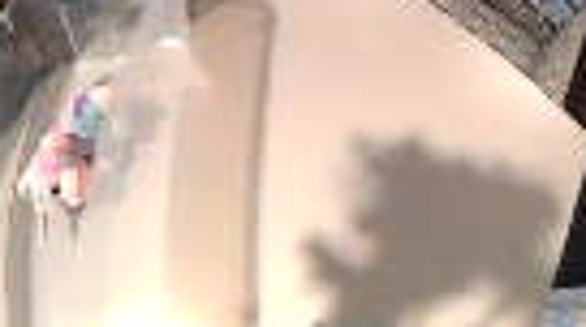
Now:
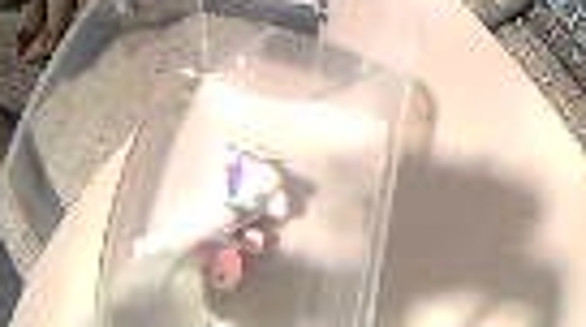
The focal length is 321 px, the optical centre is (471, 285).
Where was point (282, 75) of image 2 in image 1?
[124, 28]
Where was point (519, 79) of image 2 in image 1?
out of view
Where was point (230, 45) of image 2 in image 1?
[86, 24]
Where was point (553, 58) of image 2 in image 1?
out of view
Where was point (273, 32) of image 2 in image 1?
out of view
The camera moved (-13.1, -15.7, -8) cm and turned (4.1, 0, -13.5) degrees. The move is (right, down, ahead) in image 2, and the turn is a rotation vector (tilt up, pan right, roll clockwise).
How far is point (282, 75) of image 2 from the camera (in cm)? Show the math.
Match in image 1: (124, 28)
Lens distortion: too large to triangulate
Depth ≈ 26.9 cm
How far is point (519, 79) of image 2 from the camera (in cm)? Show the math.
Match in image 1: out of view, so can't triangulate
Depth ≈ 51.4 cm
